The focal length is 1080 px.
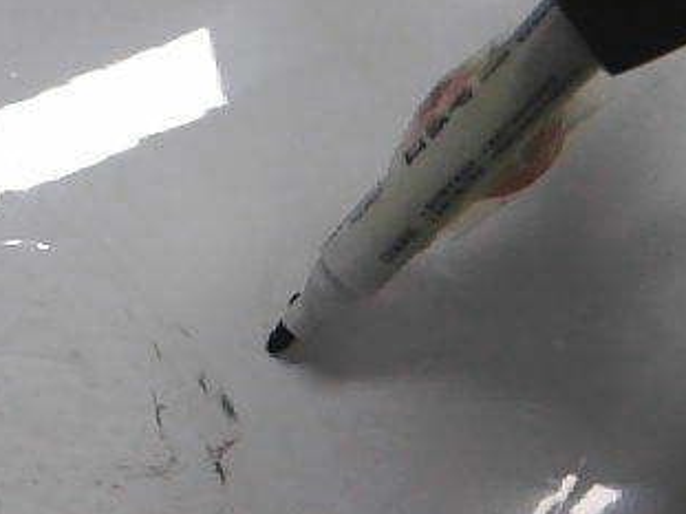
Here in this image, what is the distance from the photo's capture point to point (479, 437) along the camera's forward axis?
0.828ft

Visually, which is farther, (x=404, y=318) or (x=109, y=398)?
(x=404, y=318)

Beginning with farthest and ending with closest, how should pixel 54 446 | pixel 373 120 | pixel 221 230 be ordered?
pixel 373 120 → pixel 221 230 → pixel 54 446

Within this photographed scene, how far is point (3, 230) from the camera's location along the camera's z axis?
0.227 metres

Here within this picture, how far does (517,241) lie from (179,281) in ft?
0.293

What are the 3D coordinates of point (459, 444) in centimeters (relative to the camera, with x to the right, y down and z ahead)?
(2.6, 4.2, 25.0)

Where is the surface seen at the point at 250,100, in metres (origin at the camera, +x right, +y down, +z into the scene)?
(-0.023, -0.038, 0.265)

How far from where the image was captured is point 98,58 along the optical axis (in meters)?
0.253

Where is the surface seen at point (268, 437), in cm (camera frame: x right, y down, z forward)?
(-1.6, 3.9, 23.2)

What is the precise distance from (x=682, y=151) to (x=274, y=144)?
0.119 metres

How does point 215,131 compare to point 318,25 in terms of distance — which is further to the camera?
point 318,25

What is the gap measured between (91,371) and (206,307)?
30 mm

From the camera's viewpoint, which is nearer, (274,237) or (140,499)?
(140,499)

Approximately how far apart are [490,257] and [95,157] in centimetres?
10.0

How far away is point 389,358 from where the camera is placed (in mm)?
251

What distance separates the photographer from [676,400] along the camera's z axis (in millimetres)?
278

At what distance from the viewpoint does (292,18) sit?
0.280 meters

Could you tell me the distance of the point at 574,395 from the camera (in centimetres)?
26.7

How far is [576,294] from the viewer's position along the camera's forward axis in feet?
0.918

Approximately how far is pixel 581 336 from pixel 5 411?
0.461 feet

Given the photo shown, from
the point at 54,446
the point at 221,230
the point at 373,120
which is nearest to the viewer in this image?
the point at 54,446

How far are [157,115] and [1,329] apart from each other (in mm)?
66

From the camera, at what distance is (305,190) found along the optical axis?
26.1 centimetres
